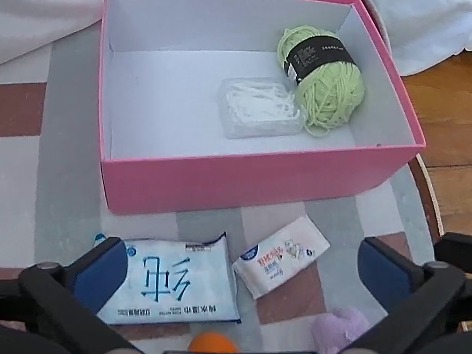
Question: What horizontal direction, left or right, takes the pink box seen at (251,183) to the large blue-white wipes pack seen at (176,283) in this picture?
Answer: left

Question: In the image, should the pink box seen at (251,183) move up or down to reach the large blue-white wipes pack seen at (176,283)?
Answer: down

Question: Up or down in the image: which way must the large blue-white wipes pack seen at (176,283) move to reach the green yarn ball seen at (324,78)?
Answer: up

